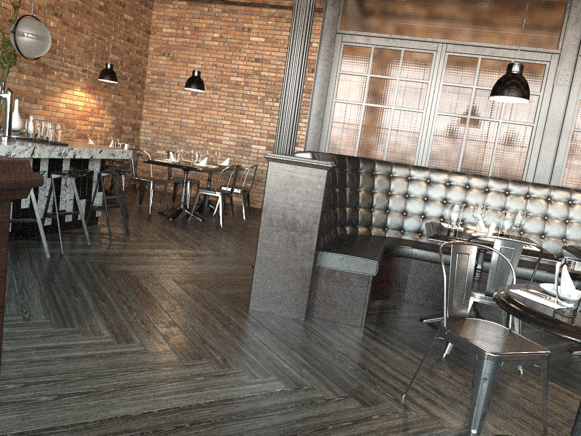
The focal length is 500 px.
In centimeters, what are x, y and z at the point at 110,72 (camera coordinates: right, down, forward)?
(-270, -218, 754)

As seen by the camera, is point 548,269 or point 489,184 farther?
point 489,184

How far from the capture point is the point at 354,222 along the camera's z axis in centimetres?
468

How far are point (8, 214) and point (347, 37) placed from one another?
5.06 metres

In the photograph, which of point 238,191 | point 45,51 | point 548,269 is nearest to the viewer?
point 548,269

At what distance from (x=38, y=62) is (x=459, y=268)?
646 cm

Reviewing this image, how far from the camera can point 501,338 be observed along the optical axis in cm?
244

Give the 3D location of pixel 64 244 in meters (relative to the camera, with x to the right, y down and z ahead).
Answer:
(-2.14, 0.25, 4.77)

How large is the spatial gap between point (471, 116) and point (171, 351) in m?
3.84

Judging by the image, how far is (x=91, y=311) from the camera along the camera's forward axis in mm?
3233

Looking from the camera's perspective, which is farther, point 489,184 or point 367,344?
point 489,184

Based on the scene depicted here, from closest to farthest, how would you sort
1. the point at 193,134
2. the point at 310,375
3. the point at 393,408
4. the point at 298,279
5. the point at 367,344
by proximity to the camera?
the point at 393,408
the point at 310,375
the point at 367,344
the point at 298,279
the point at 193,134

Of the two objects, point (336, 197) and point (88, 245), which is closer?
point (336, 197)

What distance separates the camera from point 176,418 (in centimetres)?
218

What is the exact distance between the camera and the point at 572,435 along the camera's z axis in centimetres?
207

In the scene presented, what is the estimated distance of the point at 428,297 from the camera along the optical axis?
175 inches

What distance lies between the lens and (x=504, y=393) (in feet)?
9.51

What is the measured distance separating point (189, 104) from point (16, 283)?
638cm

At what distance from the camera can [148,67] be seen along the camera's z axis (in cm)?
948

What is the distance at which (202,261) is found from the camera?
15.9ft

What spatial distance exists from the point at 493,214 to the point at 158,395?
355 centimetres

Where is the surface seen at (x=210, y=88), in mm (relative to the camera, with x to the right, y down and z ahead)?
(-1464, -2381, 9242)

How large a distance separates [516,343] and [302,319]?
5.19 feet
